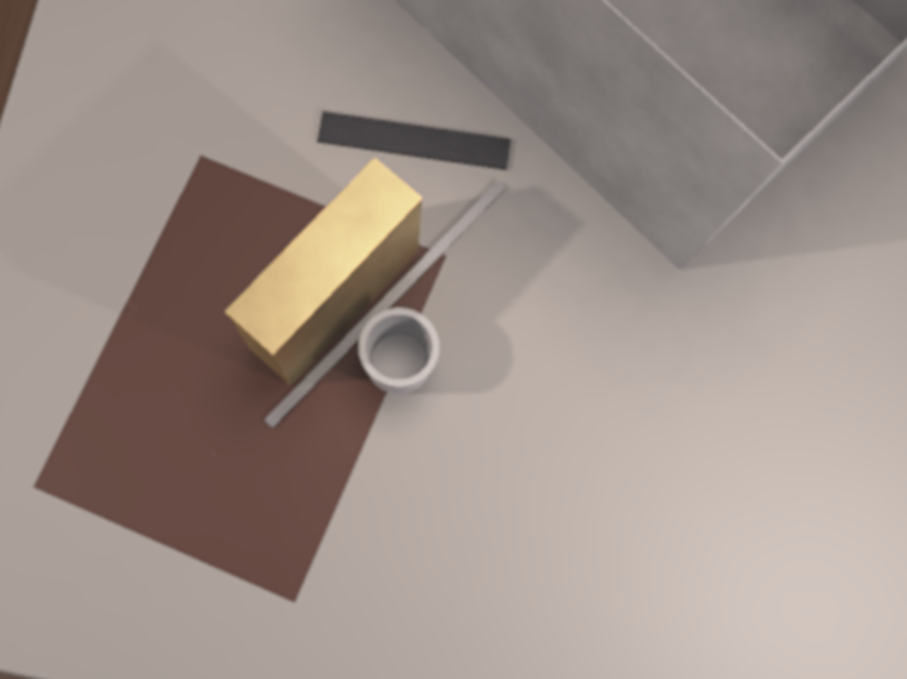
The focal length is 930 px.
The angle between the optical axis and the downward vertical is 14 degrees.
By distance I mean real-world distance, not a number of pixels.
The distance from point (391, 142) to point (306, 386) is 20.4 cm.
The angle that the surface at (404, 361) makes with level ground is 0 degrees.
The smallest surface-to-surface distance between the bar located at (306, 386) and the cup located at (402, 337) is 0.9 cm.
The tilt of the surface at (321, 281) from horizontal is 0 degrees.
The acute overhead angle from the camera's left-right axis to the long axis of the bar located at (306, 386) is 48 degrees.
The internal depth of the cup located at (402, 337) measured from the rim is 4.3 cm.
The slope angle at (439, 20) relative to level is 90 degrees.
